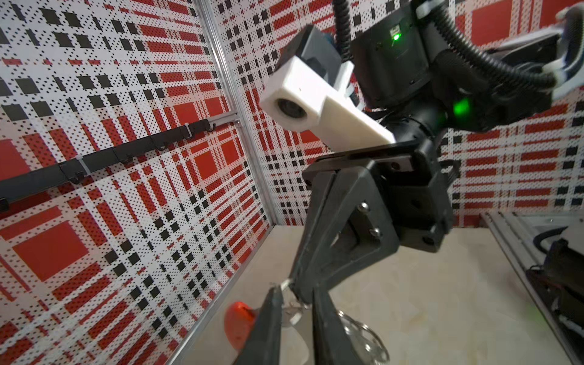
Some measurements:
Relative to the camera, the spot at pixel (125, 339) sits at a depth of 45.1 cm.
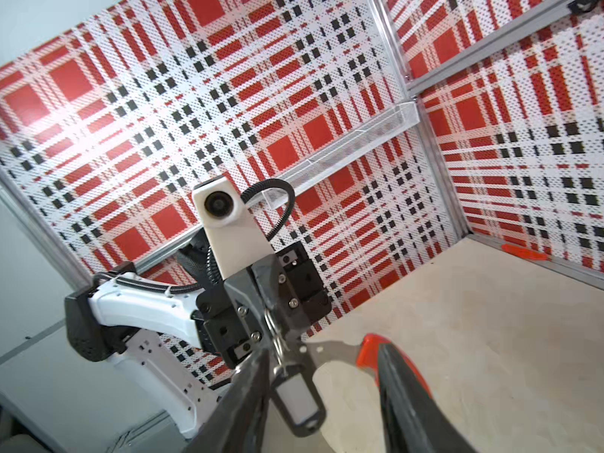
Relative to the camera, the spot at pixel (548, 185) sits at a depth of 48.3 cm.
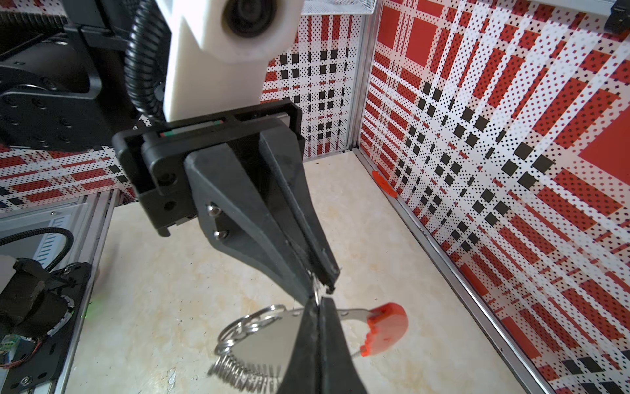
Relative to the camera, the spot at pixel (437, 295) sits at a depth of 46.4 cm.
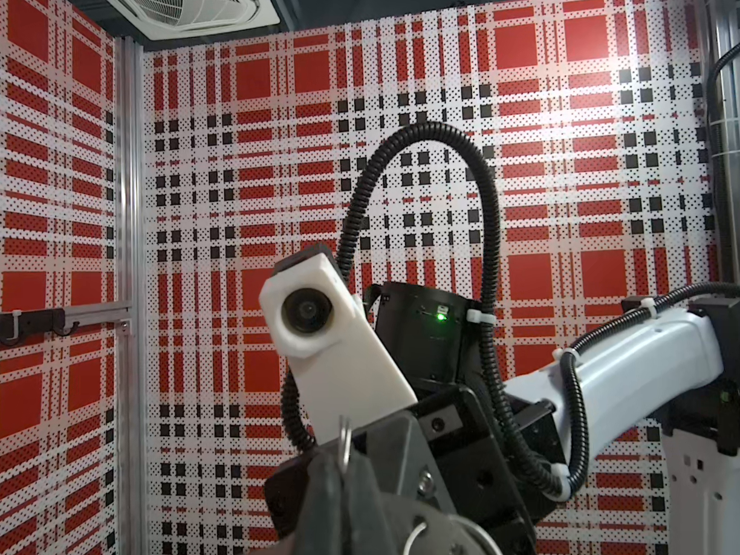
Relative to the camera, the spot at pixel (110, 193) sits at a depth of 71.7 cm.
